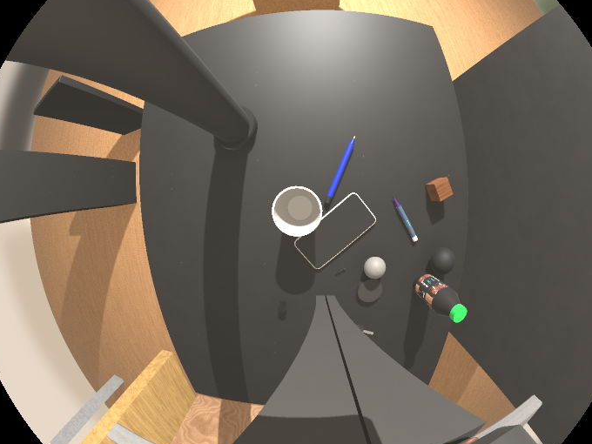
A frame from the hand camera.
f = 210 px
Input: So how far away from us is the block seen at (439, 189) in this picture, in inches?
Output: 13.2 in
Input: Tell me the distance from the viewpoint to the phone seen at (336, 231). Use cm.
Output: 38.8 cm
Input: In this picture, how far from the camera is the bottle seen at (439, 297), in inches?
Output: 11.7 in
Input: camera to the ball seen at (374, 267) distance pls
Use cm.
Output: 35.9 cm
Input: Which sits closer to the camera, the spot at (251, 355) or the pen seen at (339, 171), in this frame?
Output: The pen seen at (339, 171)
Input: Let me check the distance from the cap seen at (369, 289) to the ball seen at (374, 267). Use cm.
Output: 6.4 cm
